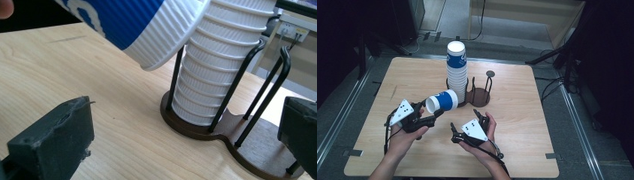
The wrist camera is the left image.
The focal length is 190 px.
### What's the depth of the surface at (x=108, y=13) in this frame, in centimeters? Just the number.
10

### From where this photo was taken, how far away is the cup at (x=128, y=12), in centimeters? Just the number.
10

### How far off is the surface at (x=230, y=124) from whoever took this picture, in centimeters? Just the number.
27

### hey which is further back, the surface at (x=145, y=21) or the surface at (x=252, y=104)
surface at (x=252, y=104)

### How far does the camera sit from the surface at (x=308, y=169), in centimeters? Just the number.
7

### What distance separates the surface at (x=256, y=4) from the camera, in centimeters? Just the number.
17

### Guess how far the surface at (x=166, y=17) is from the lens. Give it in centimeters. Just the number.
10

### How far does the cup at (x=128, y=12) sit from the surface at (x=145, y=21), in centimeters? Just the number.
1

